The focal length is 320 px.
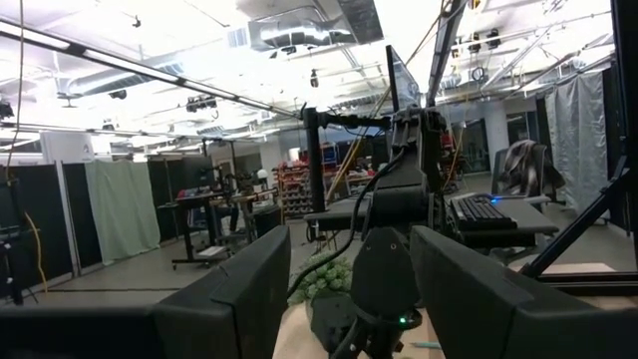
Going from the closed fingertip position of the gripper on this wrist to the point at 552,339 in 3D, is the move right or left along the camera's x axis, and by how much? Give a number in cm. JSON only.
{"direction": "right", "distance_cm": 2.5}

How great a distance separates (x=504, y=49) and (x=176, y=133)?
17.139 feet

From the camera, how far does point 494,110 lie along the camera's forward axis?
4.822 meters

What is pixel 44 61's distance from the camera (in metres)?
3.599

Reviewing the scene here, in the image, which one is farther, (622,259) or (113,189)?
(113,189)

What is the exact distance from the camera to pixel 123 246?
4.741 m

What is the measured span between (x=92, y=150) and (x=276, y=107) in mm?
2853

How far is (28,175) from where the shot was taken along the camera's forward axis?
3798mm

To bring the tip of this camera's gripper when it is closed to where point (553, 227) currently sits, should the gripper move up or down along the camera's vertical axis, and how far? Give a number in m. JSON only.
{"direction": "down", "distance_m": 0.111}

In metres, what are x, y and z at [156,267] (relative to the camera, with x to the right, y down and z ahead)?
(-2.159, 1.109, 4.171)

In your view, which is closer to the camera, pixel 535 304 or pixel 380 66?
pixel 535 304

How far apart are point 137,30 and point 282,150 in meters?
2.589

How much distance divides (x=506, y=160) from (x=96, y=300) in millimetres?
4146

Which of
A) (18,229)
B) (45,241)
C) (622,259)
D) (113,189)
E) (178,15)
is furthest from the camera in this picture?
(113,189)

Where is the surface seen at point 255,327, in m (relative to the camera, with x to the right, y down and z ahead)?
(-0.014, 0.031, 0.068)

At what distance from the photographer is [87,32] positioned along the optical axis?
3298 mm

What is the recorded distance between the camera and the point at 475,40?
4.504 m

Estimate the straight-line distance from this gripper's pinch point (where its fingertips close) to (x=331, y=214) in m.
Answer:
1.092

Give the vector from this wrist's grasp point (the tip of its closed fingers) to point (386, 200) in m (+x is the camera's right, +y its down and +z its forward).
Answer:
(0.057, 0.000, 0.229)

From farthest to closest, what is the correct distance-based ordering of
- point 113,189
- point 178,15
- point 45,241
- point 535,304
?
1. point 113,189
2. point 45,241
3. point 178,15
4. point 535,304

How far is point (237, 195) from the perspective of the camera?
15.671 feet

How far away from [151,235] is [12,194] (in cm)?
293.1

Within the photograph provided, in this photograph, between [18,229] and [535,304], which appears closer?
[535,304]

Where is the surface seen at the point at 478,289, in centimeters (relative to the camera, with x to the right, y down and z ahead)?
(3.3, 2.3, 6.7)

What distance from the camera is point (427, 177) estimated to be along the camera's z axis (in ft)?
1.118

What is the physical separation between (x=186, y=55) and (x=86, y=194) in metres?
2.427

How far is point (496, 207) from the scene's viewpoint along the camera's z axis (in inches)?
47.06
